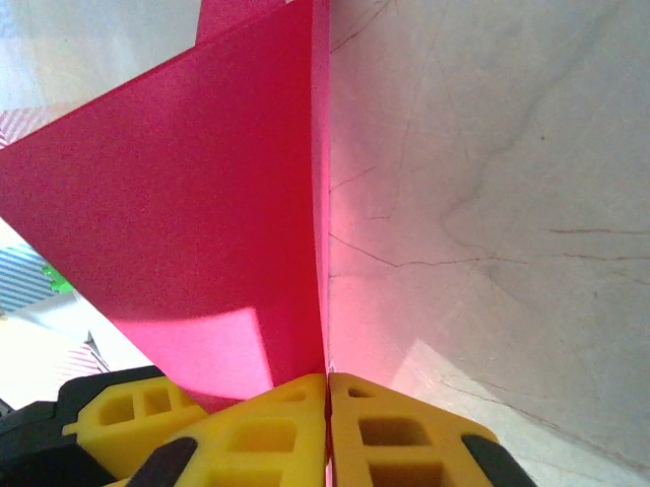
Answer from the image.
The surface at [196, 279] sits 3.9 inches from the camera.
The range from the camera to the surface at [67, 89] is 9.1 inches.
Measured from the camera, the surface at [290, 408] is 2.9 inches away.
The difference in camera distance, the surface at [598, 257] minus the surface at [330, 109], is -1.1 inches.
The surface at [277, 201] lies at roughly 3.4 inches from the camera.
